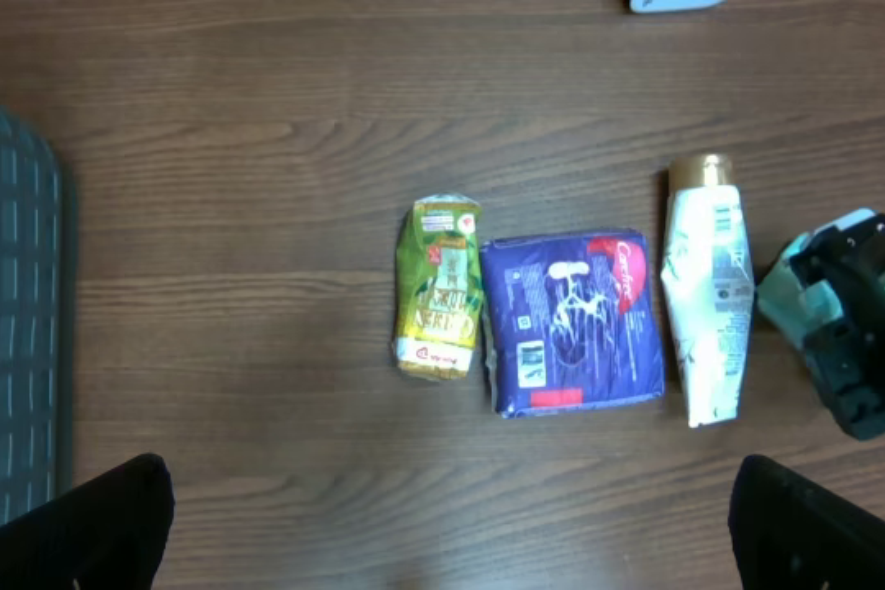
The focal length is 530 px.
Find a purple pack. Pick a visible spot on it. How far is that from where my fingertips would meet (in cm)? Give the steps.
Where the fingertips would meet: pixel (436, 485), depth ≈ 9.5 cm
Purple pack: pixel (572, 333), depth ≈ 37.8 cm
Ahead = object depth - fingertip depth = 37.8 - 9.5 = 28.3 cm
Right of the fingertips ≈ 9.4 cm
Down from the fingertips ≈ -0.8 cm
Distance = sqrt(ahead^2 + right^2 + down^2) = sqrt(28.3^2 + 9.4^2 + (-0.8)^2) = 29.8 cm
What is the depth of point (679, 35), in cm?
45.6
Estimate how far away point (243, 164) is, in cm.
43.1
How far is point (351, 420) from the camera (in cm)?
42.5
